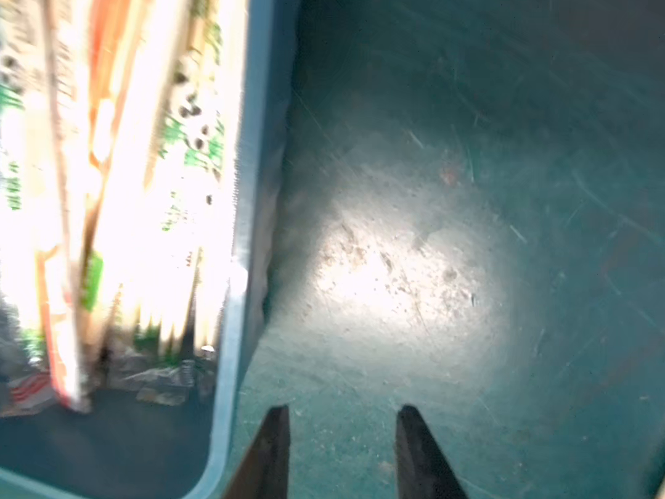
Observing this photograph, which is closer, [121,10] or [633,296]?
[121,10]

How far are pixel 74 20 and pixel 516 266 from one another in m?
0.179

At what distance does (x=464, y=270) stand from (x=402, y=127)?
5.8 centimetres

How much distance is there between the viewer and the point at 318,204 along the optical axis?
167 millimetres

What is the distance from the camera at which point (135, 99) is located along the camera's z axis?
0.468 ft

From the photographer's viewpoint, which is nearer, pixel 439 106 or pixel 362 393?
pixel 439 106

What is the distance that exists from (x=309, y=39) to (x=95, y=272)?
0.414ft

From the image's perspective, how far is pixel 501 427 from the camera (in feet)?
0.626

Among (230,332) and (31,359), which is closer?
(230,332)

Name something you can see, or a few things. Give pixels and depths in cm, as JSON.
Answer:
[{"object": "tabletop", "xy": [574, 45], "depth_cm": 13.0}]

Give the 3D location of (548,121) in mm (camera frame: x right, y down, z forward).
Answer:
(74, -41, 140)

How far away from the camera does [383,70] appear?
0.469 feet

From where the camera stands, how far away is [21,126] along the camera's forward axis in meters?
0.152

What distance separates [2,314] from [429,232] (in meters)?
0.194

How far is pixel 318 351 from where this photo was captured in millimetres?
195

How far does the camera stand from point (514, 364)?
0.178m

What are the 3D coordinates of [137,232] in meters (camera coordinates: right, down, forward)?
(-0.079, -0.007, 0.168)

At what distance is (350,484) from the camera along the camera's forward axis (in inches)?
8.74
